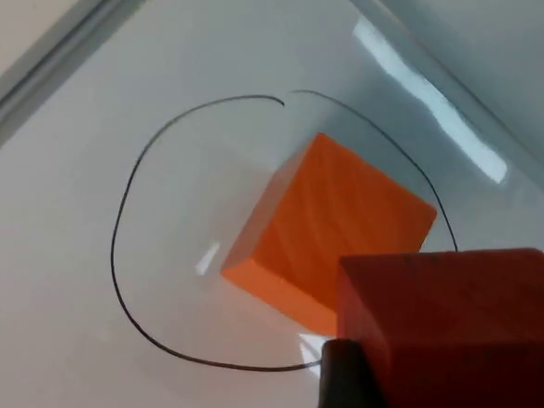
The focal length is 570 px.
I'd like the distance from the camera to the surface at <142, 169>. Depth: 22.9 cm.
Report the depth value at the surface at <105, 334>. The surface at <105, 334> sits about 21.4 cm away.
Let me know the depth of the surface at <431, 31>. The camera is 28.5 cm from the surface at <431, 31>.
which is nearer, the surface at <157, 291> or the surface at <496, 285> The surface at <496, 285>.
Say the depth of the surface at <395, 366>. That's 9.8 cm.
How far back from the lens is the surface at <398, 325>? It's roughly 10.6 cm from the lens.
